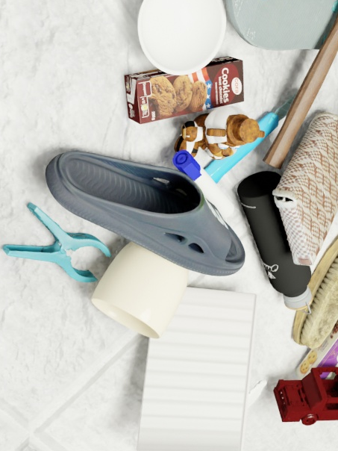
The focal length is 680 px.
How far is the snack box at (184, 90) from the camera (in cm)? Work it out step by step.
Opposite edges: (126, 100), (243, 79)
Real size parallel to the image plane: about 13.9 cm
Size in the image = sqrt((243 - 126)^2 + (100 - 79)^2) = 119 px
Depth = focal length * real size / size in the image = 680 * 13.9 / 119 = 79.4 cm
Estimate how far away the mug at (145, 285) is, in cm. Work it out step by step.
Opposite edges: (104, 271), (177, 308)
Real size parallel to the image plane: about 9.9 cm
Size in the image = sqrt((177 - 104)^2 + (308 - 271)^2) = 82 px
Depth = focal length * real size / size in the image = 680 * 9.9 / 82 = 82.1 cm
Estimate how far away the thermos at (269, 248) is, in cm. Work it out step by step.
Opposite edges: (254, 173), (298, 308)
Real size parallel to the image plane: about 19.7 cm
Size in the image = sqrt((298 - 254)^2 + (308 - 173)^2) = 142 px
Depth = focal length * real size / size in the image = 680 * 19.7 / 142 = 94.3 cm
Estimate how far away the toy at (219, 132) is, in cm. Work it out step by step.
Opposite edges: (177, 152), (248, 116)
Real size parallel to the image plane: about 9.4 cm
Size in the image = sqrt((248 - 177)^2 + (152 - 116)^2) = 80 px
Depth = focal length * real size / size in the image = 680 * 9.4 / 80 = 79.9 cm
